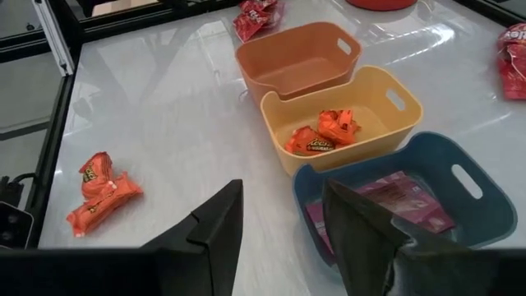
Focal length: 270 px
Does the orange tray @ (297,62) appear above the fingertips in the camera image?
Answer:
yes
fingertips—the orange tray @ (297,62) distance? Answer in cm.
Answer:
approx. 34.5 cm
